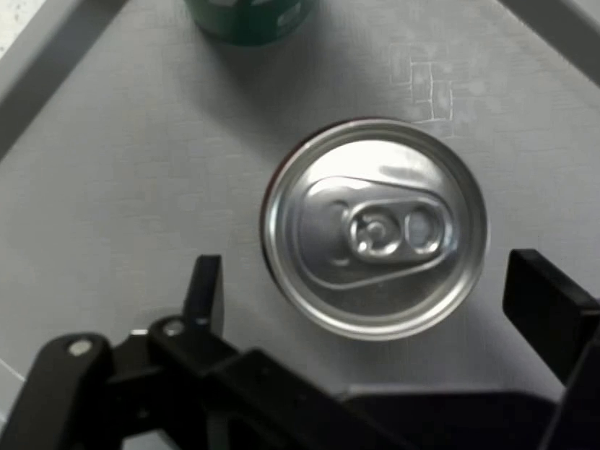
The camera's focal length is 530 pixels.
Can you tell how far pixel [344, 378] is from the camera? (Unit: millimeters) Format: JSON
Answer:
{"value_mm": 243}
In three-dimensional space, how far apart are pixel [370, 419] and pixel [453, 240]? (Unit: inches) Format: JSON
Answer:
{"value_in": 3.4}
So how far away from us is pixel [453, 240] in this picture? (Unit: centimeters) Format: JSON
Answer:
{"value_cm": 15.7}
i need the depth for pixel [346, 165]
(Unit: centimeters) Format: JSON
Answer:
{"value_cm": 15.6}
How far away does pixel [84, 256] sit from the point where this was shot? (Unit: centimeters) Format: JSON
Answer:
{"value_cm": 23.2}
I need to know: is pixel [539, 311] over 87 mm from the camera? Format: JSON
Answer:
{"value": true}
